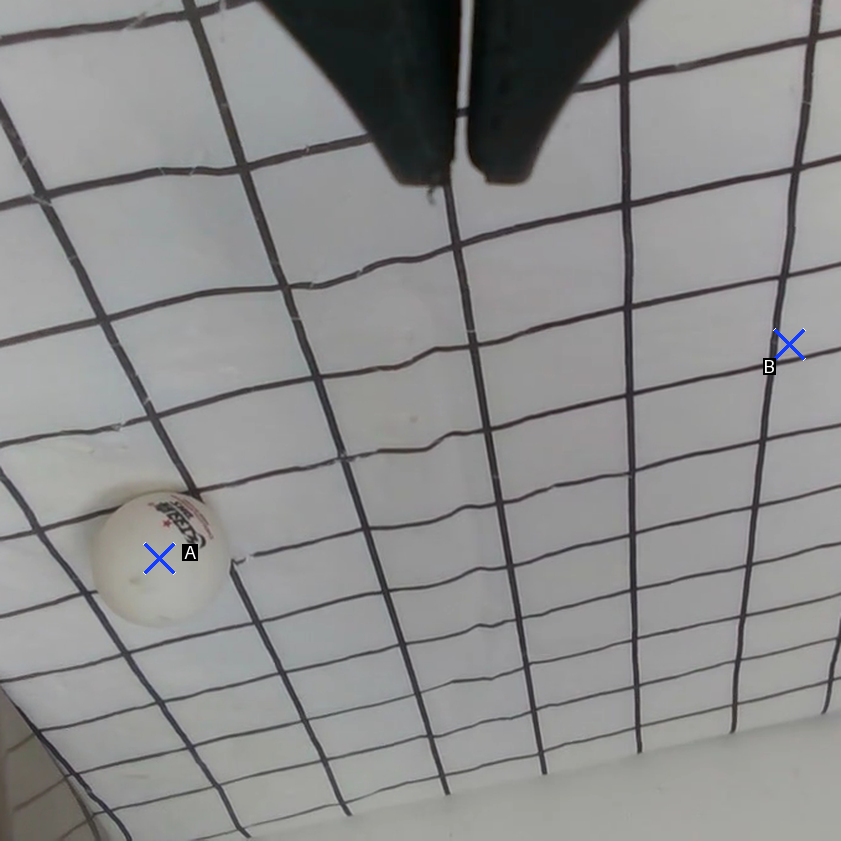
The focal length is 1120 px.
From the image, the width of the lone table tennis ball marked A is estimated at 3.9 centimetres.
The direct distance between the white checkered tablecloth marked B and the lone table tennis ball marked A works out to 19.9 centimetres.
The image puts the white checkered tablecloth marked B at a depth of 34.8 centimetres.
